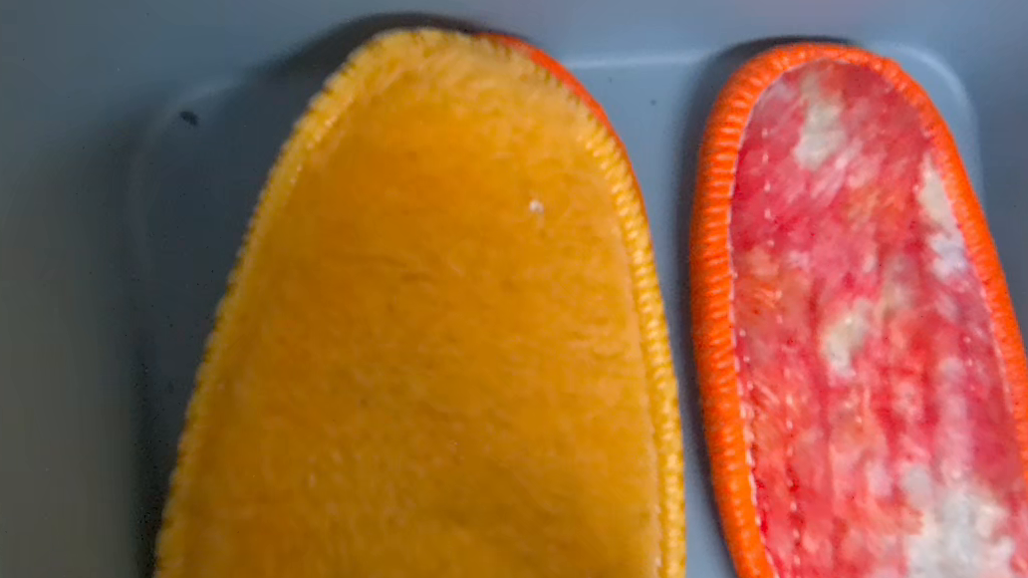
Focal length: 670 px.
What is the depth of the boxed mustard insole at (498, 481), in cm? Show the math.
Real size ≈ 8.0 cm
Edges: (172, 481), (682, 481)
Size in pixels = 682 − 172 = 510 px
Depth = focal length × real size / size in pixels = 670 × 8.0 / 510 = 10.5 cm
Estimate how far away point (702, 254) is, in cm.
11.9
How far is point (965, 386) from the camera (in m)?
0.125
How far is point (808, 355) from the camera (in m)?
0.122
